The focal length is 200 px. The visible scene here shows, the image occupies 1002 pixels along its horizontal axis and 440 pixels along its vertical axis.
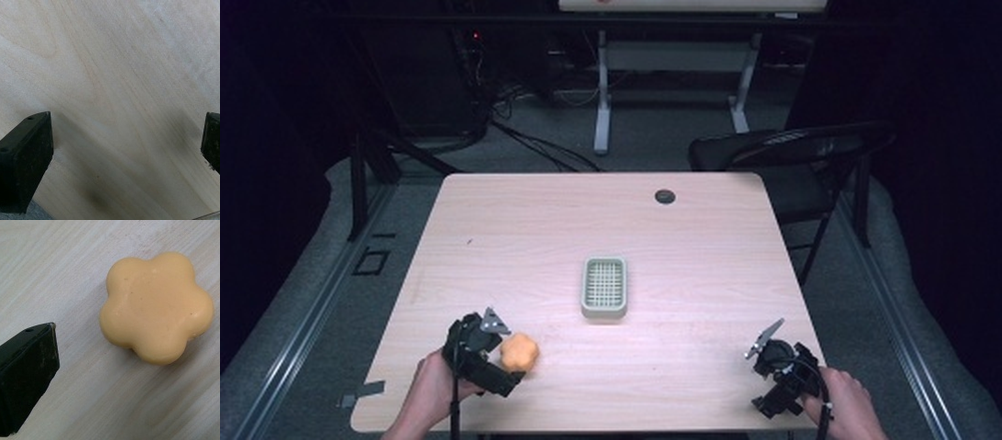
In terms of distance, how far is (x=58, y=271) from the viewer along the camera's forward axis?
0.150 metres

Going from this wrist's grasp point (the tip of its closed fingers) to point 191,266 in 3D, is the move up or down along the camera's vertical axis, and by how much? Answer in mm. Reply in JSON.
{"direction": "up", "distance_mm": 38}

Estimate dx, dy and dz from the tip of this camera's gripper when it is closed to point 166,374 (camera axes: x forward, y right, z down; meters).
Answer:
(0.019, 0.009, 0.027)

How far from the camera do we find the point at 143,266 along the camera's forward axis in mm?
106

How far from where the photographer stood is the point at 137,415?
128mm

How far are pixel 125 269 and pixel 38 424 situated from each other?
11.4cm

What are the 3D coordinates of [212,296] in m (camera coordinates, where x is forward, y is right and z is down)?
(0.128, 0.070, -0.023)

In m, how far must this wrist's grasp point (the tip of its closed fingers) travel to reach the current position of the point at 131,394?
0.048

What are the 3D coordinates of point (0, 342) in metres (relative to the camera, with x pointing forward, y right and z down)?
(0.151, -0.074, 0.009)

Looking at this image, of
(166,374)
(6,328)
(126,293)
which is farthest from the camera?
(6,328)

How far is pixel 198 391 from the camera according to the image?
122 millimetres

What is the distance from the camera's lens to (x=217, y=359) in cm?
12.2

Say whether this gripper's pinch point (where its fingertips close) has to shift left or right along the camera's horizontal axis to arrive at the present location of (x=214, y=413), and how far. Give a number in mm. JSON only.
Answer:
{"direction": "right", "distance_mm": 39}

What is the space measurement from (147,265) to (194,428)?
105 millimetres

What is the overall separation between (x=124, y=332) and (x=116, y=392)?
0.162ft

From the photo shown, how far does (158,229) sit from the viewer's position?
0.462ft

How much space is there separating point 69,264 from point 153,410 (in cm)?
11.7

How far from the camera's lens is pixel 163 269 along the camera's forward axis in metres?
0.104

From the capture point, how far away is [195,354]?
125 millimetres

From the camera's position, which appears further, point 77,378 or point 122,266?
point 77,378

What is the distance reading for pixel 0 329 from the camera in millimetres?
152

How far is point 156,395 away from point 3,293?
12.9 centimetres

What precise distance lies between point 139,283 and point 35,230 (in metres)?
0.102

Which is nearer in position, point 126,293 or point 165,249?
point 126,293

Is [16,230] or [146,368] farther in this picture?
[16,230]

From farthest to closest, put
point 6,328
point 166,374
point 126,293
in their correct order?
1. point 6,328
2. point 166,374
3. point 126,293

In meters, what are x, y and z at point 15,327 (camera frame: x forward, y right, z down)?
(0.150, -0.064, -0.002)
